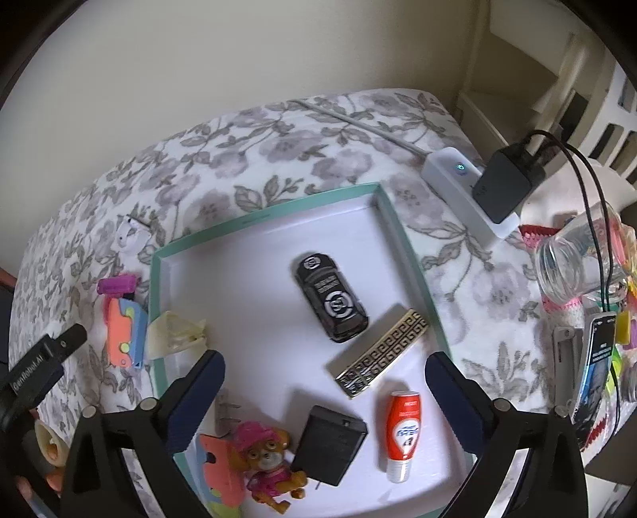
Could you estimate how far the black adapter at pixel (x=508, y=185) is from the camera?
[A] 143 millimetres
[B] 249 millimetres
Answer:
A
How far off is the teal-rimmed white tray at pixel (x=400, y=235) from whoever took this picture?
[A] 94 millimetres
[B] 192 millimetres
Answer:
B
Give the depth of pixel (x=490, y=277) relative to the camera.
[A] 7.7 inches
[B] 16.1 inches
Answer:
A
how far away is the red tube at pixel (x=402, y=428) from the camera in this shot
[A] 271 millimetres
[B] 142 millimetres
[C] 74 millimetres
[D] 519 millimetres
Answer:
B
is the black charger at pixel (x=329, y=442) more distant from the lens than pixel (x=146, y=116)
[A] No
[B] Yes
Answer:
A
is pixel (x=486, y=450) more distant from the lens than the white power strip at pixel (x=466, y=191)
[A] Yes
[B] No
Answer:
B
